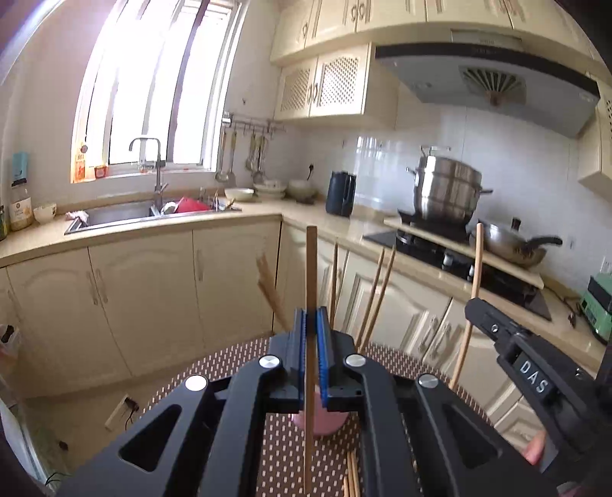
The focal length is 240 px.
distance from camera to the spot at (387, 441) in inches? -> 1.7
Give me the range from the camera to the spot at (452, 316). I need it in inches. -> 23.8
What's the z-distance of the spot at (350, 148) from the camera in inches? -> 56.9
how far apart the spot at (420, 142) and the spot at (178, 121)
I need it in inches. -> 57.1
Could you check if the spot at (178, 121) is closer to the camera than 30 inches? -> no
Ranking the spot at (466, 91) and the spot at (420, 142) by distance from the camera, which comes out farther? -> spot at (420, 142)
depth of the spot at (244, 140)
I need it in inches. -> 55.3
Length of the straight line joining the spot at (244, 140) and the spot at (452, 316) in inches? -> 59.7
